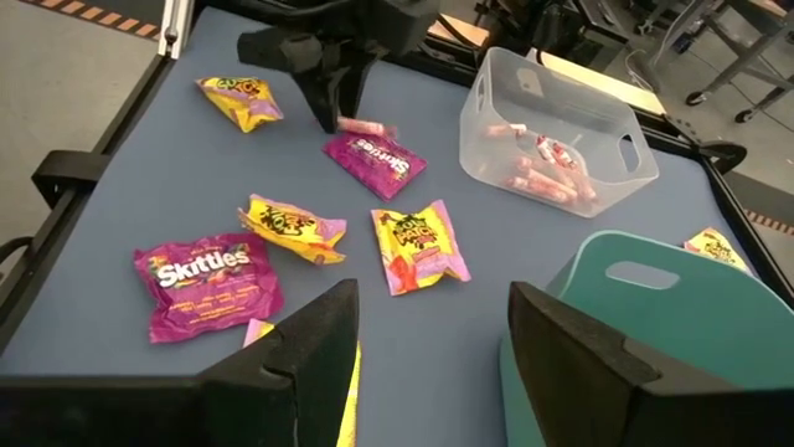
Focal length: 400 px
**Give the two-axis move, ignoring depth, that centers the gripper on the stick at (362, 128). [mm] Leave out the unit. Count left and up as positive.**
(49, 4)

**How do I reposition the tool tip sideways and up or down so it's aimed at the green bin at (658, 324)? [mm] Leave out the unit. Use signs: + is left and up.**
(-199, -134)

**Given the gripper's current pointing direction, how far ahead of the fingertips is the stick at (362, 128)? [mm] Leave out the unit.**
319

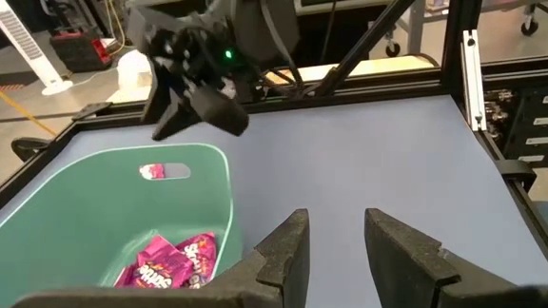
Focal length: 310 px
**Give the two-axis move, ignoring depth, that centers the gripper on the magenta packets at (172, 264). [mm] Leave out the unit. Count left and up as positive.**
(157, -151)

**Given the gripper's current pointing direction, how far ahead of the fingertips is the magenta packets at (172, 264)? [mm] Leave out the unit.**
183

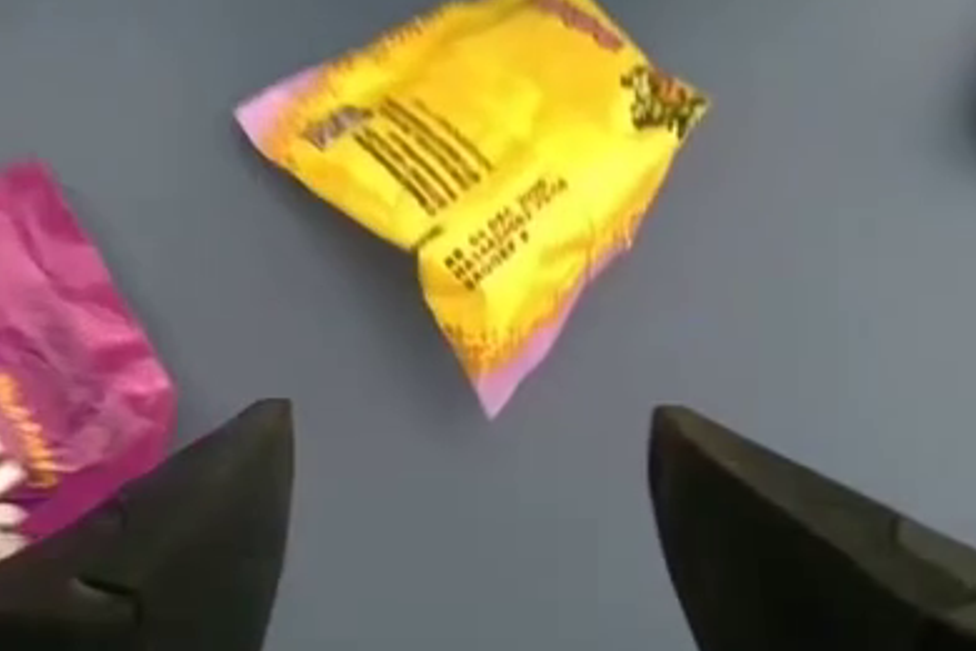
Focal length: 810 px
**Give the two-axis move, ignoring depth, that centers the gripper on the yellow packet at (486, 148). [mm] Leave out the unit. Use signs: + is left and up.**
(-4, 29)

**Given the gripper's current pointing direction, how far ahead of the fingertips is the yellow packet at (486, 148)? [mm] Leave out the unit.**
45

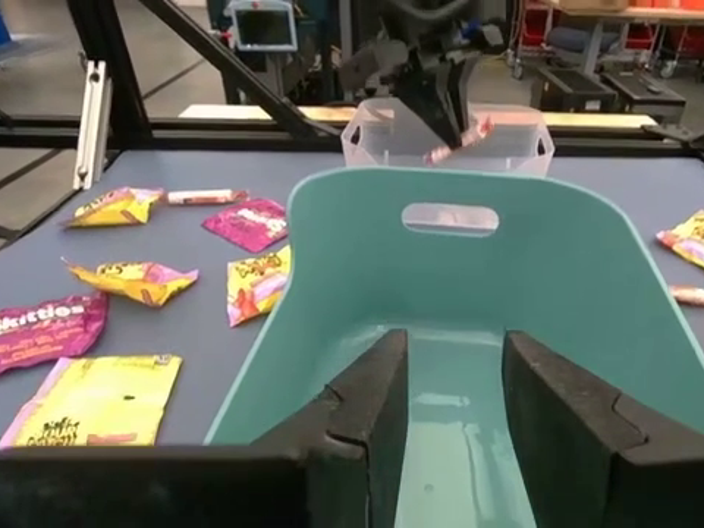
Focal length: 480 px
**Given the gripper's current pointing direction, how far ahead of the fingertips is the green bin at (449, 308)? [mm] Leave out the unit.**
203

